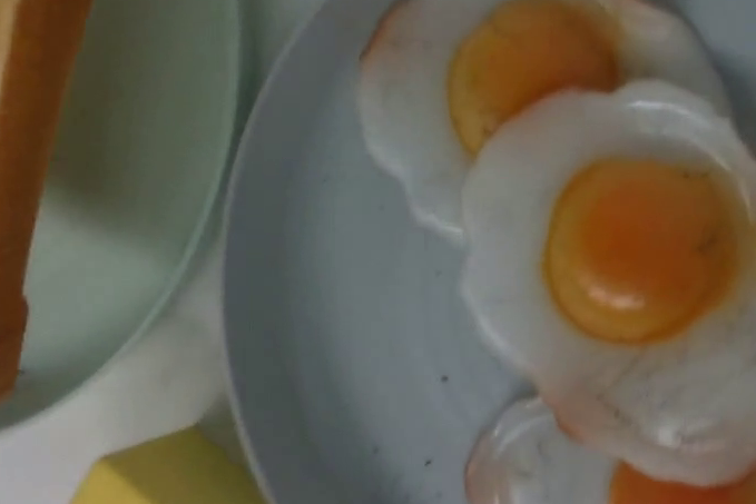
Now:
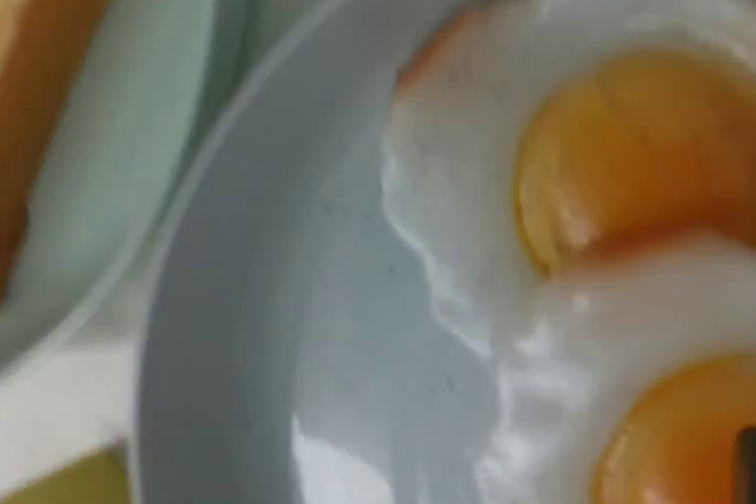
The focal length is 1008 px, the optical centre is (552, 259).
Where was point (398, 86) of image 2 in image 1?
[361, 62]
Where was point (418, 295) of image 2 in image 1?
[402, 214]
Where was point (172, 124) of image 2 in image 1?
[208, 158]
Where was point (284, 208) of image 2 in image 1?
[299, 178]
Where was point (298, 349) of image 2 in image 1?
[327, 282]
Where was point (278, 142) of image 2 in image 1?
[288, 128]
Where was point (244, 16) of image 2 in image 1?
[247, 69]
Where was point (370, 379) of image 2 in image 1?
[381, 287]
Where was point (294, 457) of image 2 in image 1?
[340, 375]
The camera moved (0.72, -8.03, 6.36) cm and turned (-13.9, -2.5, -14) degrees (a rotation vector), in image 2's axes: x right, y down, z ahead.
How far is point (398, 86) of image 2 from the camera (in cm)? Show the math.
Match in image 1: (361, 62)
Lens distortion: small
With the camera's turn undone = (361, 62) rotated by (13.9, 2.5, 14) degrees = (480, -245)
Shift in y = -245 - 86 = -331 px
Pixels from centre = -245 - 259 = -504 px
Depth = (focal length * move down - pixels from centre * move ahead) / shift = (1008 * (-8.03) - (-504) * 6.36) / (-331) = (-8094.24 - (-3205.44)) / (-331) = -4888.8 / (-331) = 14.8 cm
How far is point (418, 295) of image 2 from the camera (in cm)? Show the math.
Match in image 1: (402, 214)
Lens distortion: small
With the camera's turn undone = (402, 214) rotated by (13.9, 2.5, 14) degrees = (487, -67)
Shift in y = -67 - 295 = -362 px
Pixels from centre = -67 - 259 = -326 px
Depth = (focal length * move down - pixels from centre * move ahead) / shift = (1008 * (-8.03) - (-326) * 6.36) / (-362) = (-8094.24 - (-2073.36)) / (-362) = -6020.88 / (-362) = 16.6 cm
